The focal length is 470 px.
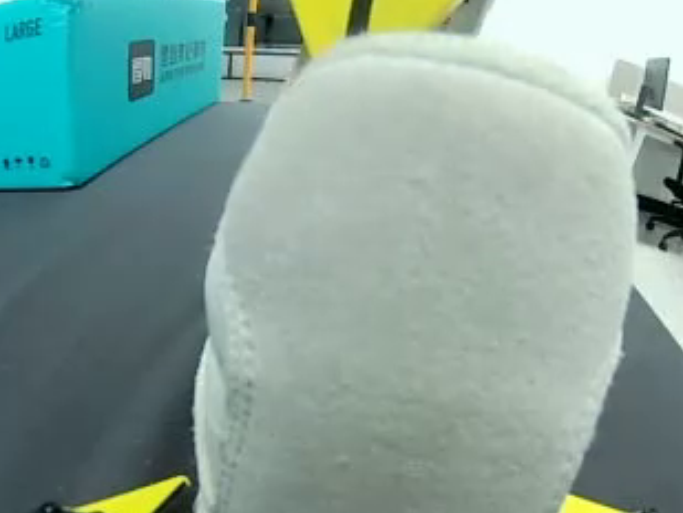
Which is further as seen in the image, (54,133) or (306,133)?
(54,133)

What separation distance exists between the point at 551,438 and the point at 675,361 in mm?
226

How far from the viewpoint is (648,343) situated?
218 millimetres

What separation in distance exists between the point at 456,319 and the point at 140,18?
432 mm

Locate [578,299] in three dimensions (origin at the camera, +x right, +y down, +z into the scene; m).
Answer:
(0.026, 0.004, 0.046)

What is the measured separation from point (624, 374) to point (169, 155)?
39.1 centimetres

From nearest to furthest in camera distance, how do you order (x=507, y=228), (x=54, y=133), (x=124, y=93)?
(x=507, y=228), (x=54, y=133), (x=124, y=93)

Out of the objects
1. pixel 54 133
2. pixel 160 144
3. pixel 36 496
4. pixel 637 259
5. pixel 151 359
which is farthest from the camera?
pixel 637 259

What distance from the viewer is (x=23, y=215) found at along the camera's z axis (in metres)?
0.275

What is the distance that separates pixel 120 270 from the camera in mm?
221

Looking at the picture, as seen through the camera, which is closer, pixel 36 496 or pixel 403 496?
pixel 403 496

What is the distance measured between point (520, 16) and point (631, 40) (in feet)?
2.952

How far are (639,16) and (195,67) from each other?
3.488 meters

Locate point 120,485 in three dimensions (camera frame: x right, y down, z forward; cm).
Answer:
(-6.8, 6.7, 11.6)

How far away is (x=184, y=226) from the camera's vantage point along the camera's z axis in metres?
0.272

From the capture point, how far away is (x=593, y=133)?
0.149 ft

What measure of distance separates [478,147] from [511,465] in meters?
0.036

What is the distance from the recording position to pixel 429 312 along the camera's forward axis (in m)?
0.047

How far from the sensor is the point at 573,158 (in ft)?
0.146

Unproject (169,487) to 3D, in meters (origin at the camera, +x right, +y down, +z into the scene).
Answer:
(-0.040, 0.052, 0.092)

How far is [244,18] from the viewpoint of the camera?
2.408m

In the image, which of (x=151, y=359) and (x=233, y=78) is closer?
(x=151, y=359)

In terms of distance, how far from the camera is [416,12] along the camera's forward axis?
0.090 m
